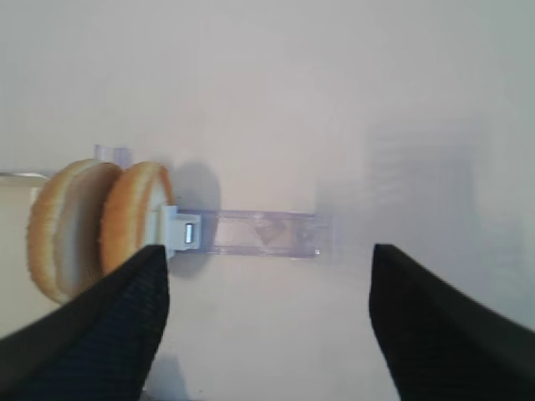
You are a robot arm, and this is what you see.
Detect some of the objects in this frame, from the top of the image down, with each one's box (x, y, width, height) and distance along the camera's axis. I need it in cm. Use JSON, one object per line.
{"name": "bread bun", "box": [27, 160, 94, 143], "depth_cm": 22.1}
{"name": "bread bun", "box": [100, 162, 73, 112], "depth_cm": 22.5}
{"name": "beige box", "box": [0, 173, 58, 165], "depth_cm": 33.3}
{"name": "white plastic clip", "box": [160, 206, 41, 53], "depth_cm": 28.0}

